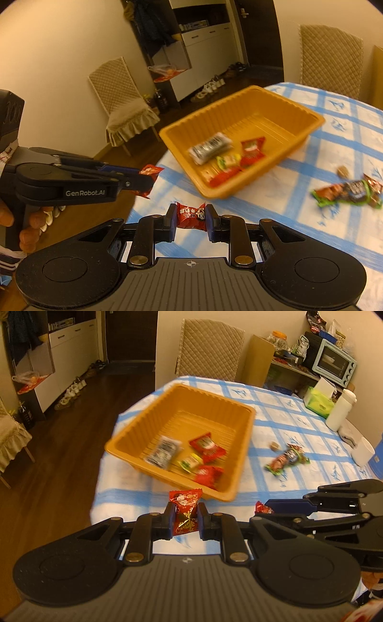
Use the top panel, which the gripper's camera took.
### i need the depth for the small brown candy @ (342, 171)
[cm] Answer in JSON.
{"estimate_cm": 22.9}

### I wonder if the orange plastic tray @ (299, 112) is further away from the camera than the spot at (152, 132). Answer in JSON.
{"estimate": false}

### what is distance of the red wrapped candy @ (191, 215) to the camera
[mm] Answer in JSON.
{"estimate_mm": 133}

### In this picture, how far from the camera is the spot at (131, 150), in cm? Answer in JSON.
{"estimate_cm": 180.5}

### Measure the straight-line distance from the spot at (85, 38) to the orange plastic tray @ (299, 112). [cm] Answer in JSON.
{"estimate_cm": 201.9}

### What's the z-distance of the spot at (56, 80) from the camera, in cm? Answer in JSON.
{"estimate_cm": 124.4}

